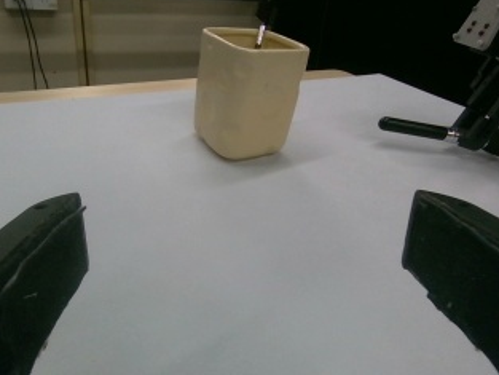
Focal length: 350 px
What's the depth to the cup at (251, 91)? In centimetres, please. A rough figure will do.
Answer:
30cm
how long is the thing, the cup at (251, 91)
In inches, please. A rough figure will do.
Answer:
5in
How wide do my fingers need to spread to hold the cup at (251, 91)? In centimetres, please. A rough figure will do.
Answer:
10cm
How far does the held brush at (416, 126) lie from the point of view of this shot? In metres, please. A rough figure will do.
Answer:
0.40m
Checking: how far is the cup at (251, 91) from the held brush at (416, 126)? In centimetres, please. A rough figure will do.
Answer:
23cm
